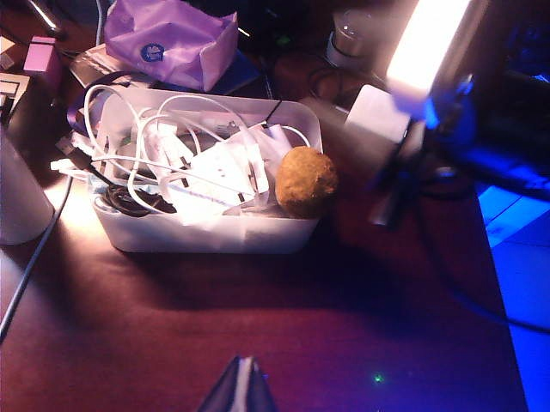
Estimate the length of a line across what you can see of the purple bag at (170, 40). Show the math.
Real size ≈ 15.2 cm
Edges: (105, 25), (233, 55)
Apparent size = √((233 - 105)² + (55 - 25)²) = 131 px
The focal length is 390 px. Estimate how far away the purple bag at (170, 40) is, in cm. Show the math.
Distance = focal length · real size / apparent size = 390 · 15.2 / 131 = 45.3 cm
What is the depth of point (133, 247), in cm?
39.9
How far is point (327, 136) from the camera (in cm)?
53.3
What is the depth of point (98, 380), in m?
0.347
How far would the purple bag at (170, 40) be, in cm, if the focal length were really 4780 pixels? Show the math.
Distance = focal length · real size / apparent size = 4780 · 15.2 / 131 = 554.6 cm
